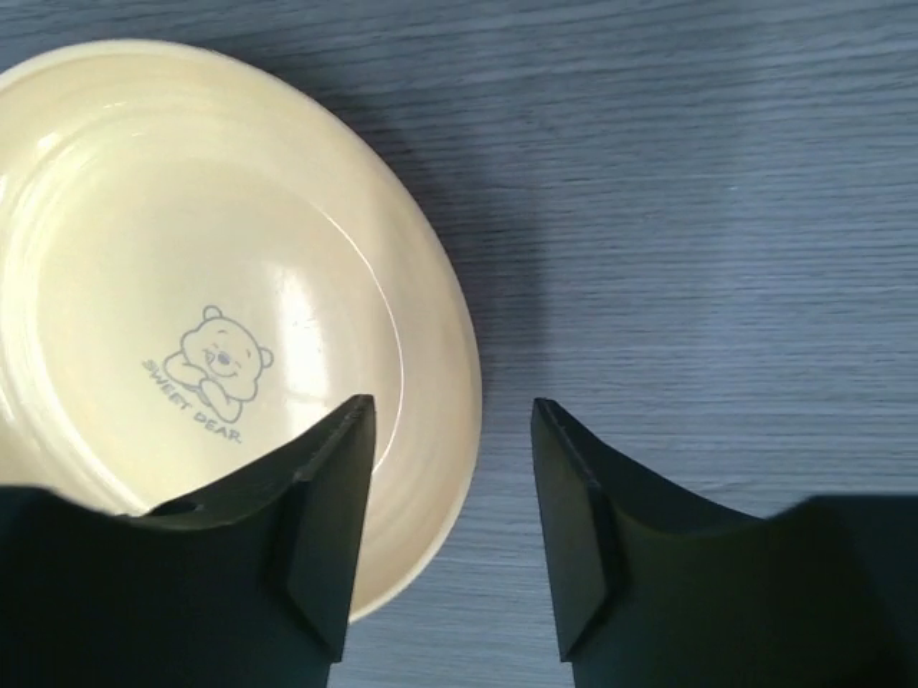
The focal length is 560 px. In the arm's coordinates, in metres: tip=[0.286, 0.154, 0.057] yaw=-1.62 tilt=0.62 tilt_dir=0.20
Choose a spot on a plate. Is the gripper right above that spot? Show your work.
Plate: pixel (221, 271)
Spot straight below the gripper: (458, 396)
Offset right in the picture ≈ -0.083 m
Offset up in the picture ≈ 0.031 m
Picture right, in the arm's axes = (cos(yaw), sin(yaw)) = (cos(-1.62), sin(-1.62)) = (-0.049, -0.999)
Picture up, in the arm's axes = (-sin(yaw), cos(yaw)) = (0.999, -0.049)
Move = offset right · picture right + offset up · picture up = -0.083 · (-0.049, -0.999) + 0.031 · (0.999, -0.049) = (0.035, 0.081) m
New position = tip + move = (0.286, 0.154) + (0.035, 0.081) = (0.321, 0.235) m
Length of the move = √(0.035² + 0.081²) = 0.088 m
Lined up (within 0.02 m)? 0.088 ≥ 0.02, so no
